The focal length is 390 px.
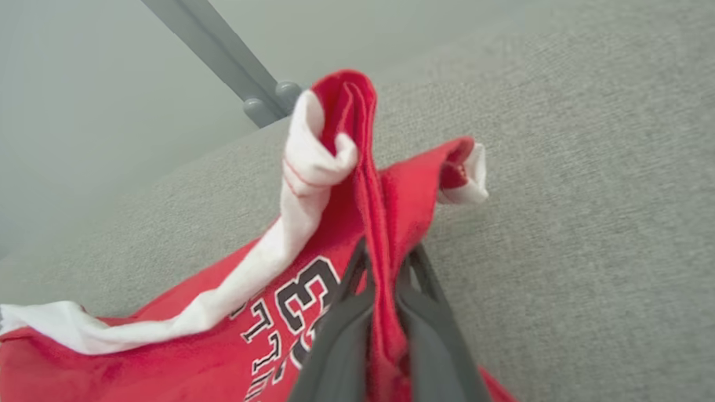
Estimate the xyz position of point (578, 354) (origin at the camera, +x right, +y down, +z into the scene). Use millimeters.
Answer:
(77, 54, 130)

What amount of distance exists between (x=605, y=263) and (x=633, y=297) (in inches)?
0.60

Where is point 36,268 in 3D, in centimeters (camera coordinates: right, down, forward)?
(-33.1, 7.0, 40.4)

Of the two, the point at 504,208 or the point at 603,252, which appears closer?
the point at 603,252

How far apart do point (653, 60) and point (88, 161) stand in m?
0.87

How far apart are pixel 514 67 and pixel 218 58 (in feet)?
1.61

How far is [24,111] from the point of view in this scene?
662 mm

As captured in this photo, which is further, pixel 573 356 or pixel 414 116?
pixel 414 116

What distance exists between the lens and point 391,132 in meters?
0.24

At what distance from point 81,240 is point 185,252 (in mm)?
186

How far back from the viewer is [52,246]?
42.2cm

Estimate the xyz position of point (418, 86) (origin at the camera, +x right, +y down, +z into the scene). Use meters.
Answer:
(0.041, -0.077, 0.260)

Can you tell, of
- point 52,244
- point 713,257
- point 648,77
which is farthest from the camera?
point 52,244

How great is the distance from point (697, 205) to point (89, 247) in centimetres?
43.9

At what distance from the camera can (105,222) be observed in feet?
1.26

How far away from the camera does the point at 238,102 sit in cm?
65.5

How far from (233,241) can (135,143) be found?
0.59m

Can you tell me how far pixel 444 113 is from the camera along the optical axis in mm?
228

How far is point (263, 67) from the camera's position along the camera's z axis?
60.0 centimetres

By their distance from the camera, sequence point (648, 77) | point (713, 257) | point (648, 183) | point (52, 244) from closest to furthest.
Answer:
point (713, 257)
point (648, 183)
point (648, 77)
point (52, 244)

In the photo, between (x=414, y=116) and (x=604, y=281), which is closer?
(x=604, y=281)

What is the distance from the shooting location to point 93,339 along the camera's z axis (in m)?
0.19

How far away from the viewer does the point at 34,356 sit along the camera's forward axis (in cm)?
20.9
